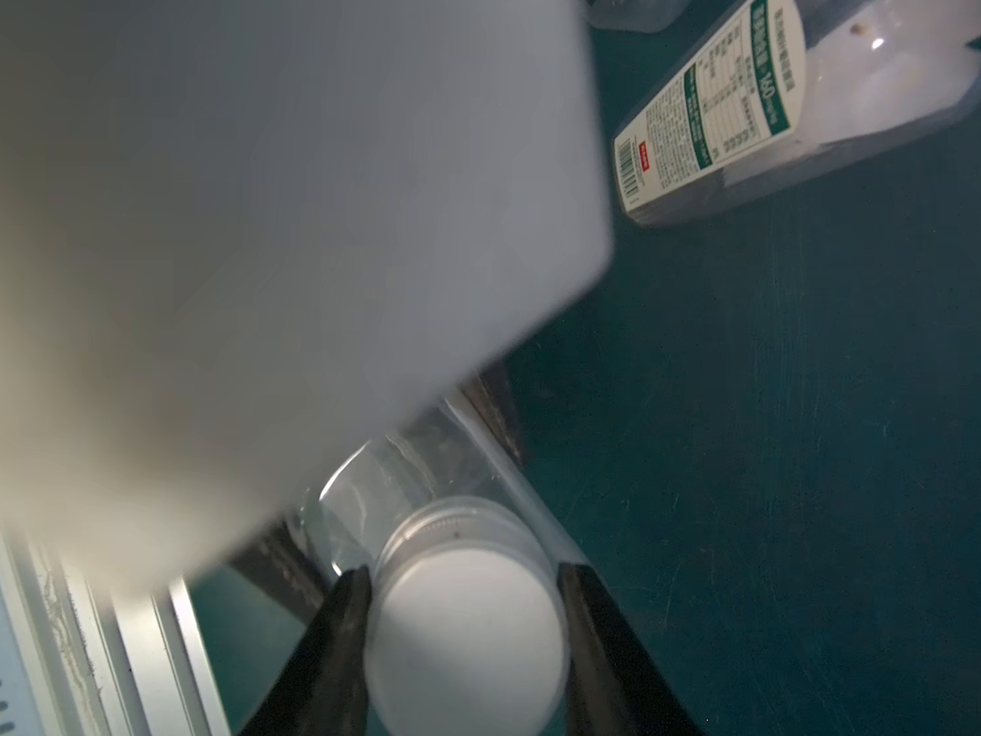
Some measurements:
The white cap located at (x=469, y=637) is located 1.7 cm from the end effector's fingertips.
